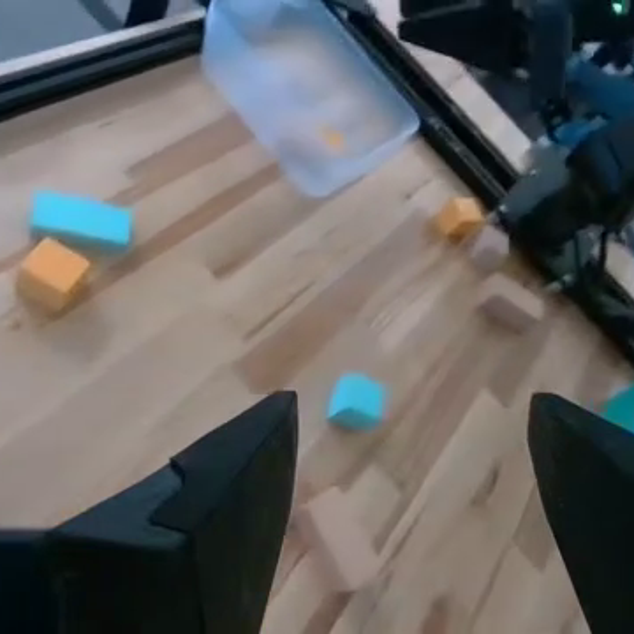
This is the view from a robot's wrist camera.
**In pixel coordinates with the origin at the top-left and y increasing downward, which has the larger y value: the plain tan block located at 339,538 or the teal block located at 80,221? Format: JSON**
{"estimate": "the plain tan block"}

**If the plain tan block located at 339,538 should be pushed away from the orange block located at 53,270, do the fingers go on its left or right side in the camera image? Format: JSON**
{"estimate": "left"}

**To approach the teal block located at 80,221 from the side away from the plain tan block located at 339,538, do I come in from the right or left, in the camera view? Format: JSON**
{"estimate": "left"}

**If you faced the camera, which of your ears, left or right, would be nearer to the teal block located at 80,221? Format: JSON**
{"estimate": "right"}

